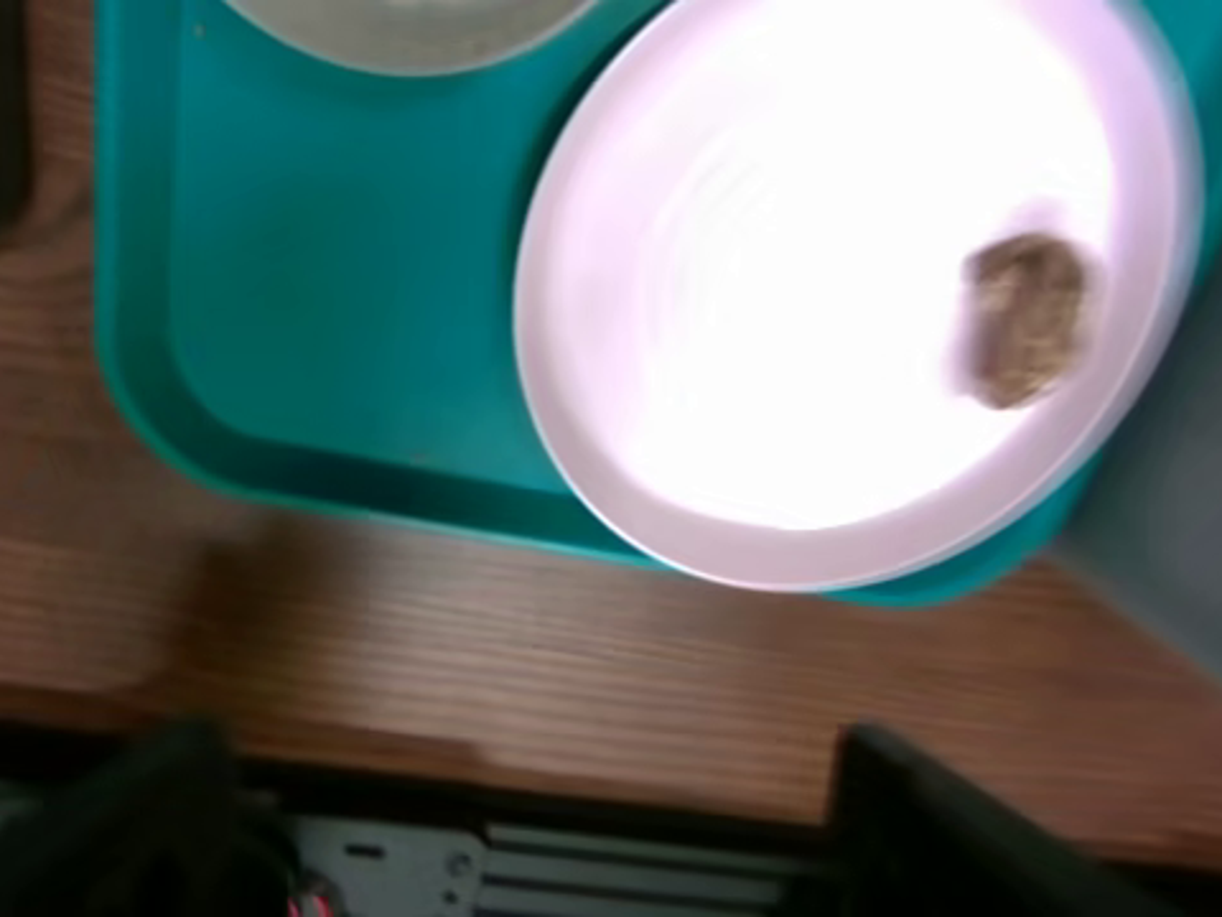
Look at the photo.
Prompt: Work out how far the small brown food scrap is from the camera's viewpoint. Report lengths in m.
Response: 0.24 m.

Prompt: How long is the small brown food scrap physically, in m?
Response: 0.05 m.

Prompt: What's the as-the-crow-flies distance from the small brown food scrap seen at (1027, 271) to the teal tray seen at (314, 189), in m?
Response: 0.21 m.

